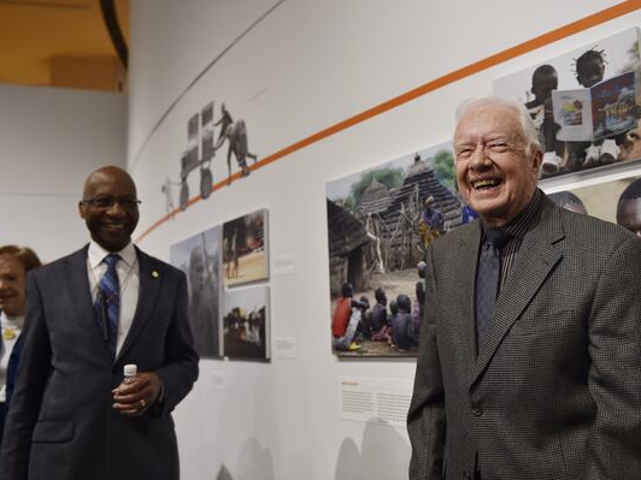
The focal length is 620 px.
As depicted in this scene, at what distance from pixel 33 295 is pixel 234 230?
1785 millimetres

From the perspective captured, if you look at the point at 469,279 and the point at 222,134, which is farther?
the point at 222,134

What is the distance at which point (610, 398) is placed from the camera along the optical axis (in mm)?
1432

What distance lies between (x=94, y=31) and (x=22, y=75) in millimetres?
2230

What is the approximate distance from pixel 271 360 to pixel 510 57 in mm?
2219

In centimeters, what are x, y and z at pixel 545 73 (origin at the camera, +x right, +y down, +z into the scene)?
(81, -60, 224)

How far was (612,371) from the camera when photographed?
143 cm

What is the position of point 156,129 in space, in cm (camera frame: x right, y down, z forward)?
(-168, -113, 633)

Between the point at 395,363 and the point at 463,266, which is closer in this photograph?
the point at 463,266

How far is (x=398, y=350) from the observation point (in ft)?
9.01

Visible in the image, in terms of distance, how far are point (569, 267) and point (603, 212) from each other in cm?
60

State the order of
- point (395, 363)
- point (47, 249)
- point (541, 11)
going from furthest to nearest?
point (47, 249) → point (395, 363) → point (541, 11)

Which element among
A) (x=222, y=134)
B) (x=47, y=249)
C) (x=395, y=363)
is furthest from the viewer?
(x=47, y=249)

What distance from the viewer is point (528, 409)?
154 centimetres

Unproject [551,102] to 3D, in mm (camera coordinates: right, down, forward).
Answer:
(823, -490, 2212)

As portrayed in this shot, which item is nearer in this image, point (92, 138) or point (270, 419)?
point (270, 419)

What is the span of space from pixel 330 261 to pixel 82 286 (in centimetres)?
123

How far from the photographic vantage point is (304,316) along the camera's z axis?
3.45 meters

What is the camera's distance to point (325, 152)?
335 centimetres

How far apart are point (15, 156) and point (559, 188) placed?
27.5ft

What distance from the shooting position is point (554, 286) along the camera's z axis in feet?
5.10

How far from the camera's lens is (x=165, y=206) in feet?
19.1

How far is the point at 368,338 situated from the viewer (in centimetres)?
290
